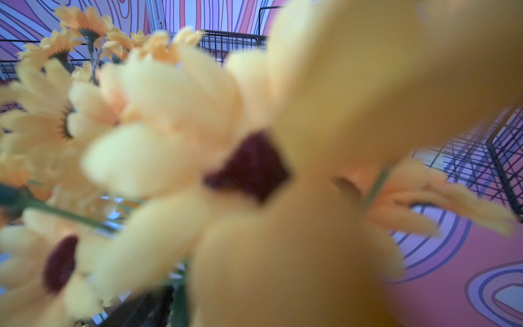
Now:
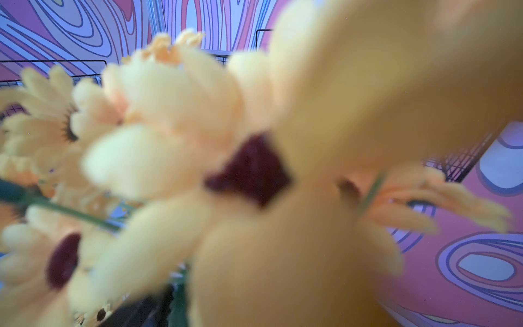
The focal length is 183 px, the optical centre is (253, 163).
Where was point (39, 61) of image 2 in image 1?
[19, 41]
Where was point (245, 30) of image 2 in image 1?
[247, 14]
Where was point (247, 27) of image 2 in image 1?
[249, 9]
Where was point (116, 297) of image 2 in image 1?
moved
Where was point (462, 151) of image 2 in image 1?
moved
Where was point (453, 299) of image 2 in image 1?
out of view
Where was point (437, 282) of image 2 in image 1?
[460, 315]
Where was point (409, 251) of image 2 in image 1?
[427, 275]
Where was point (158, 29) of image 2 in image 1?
[156, 14]
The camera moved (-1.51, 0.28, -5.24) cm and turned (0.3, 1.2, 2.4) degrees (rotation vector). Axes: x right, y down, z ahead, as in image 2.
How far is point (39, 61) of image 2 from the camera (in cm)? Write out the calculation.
Match in image 1: (19, 41)
Lens distortion: small, but non-square pixels can throw off triangulation
Depth ≈ 45.3 cm
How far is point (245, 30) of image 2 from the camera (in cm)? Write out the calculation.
Match in image 1: (247, 14)
Lens distortion: small, but non-square pixels can throw off triangulation
Depth ≈ 47.9 cm
